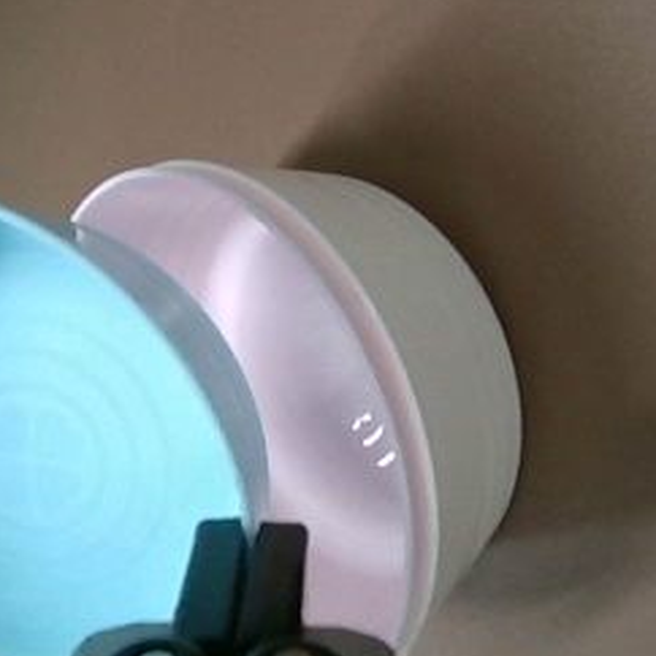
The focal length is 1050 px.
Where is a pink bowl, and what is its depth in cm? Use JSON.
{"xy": [313, 391], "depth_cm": 25.9}
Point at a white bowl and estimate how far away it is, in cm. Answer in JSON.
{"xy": [445, 337], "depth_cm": 20.4}
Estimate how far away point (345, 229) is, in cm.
20.6
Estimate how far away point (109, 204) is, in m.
0.23
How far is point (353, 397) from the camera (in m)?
0.25
